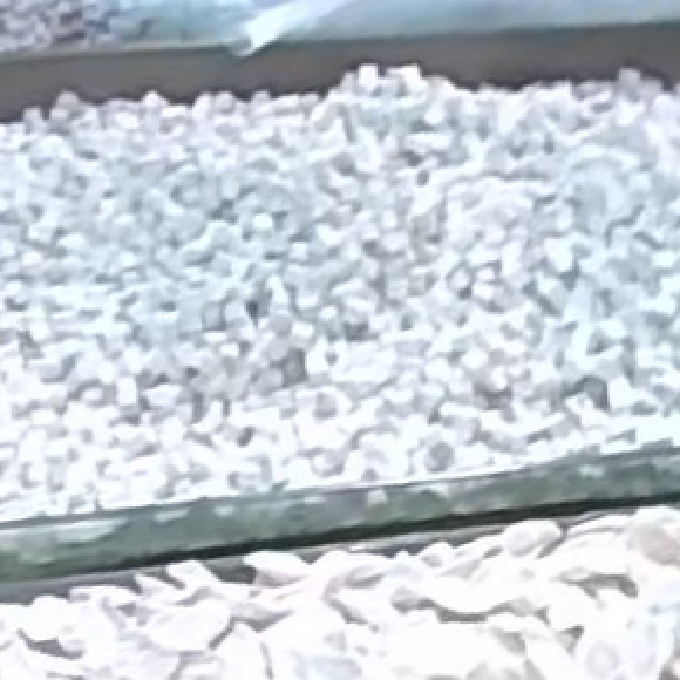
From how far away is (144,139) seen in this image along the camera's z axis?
100.4 cm

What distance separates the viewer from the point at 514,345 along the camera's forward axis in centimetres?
89.6

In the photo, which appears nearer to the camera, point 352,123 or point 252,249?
point 252,249

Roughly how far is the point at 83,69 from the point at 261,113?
0.12 m

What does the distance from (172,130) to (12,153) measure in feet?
0.34

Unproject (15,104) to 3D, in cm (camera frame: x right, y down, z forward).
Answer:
(-21.0, -15.2, 104.1)

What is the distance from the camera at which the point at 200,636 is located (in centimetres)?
68.4

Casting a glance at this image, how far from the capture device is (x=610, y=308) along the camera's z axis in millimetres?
913

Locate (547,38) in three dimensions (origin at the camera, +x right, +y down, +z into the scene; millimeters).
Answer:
(140, -204, 1125)

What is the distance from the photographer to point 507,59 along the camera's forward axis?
1.12m

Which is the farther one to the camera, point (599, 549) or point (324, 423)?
point (324, 423)

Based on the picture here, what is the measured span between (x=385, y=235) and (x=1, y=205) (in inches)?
8.95

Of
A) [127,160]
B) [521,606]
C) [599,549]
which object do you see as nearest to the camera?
[521,606]

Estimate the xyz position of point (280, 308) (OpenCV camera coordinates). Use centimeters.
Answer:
(-3.4, -1.7, 89.8)

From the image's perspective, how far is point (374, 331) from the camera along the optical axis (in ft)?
2.94

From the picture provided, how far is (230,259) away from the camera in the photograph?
0.92 meters

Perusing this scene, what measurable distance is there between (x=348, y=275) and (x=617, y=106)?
25.1 centimetres

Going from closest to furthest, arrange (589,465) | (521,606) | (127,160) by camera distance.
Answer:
(521,606) → (589,465) → (127,160)

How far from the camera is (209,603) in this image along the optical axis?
2.308 feet

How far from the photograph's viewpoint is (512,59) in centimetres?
112.1

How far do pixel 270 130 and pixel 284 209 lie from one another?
0.09 metres

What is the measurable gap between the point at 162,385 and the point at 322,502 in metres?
0.13

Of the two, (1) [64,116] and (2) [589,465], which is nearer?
(2) [589,465]
